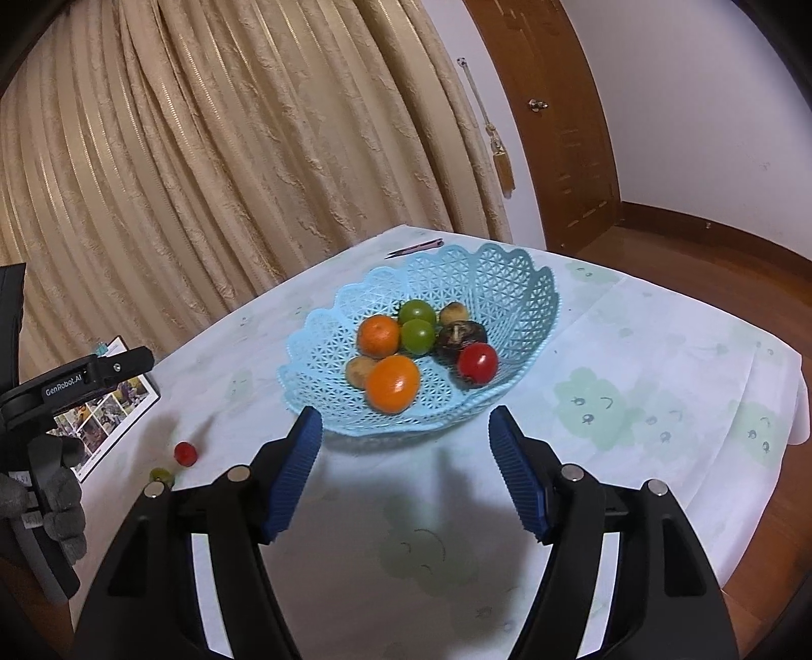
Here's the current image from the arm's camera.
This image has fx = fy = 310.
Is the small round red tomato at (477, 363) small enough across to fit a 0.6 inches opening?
no
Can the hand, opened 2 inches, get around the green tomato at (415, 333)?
yes
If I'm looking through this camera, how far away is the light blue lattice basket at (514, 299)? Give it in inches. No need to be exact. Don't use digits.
nine inches
